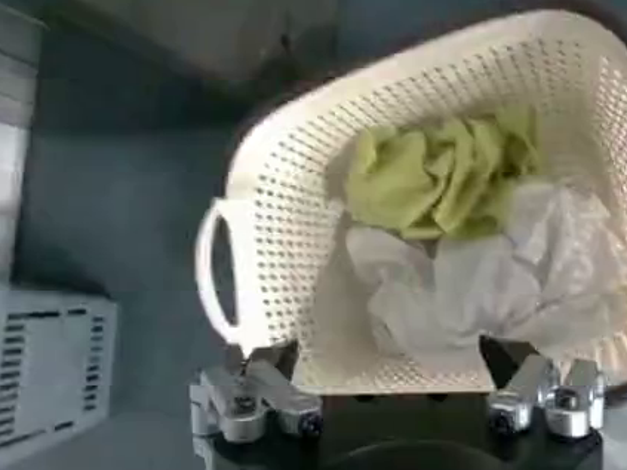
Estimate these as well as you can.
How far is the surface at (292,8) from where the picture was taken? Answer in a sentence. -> It's 587 millimeters away.
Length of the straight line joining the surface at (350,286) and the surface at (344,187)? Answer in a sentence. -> My estimate is 106 millimeters.
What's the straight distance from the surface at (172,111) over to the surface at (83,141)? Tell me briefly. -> Looks like 197 millimeters.
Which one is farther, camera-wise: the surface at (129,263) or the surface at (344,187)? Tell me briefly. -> Probably the surface at (129,263).
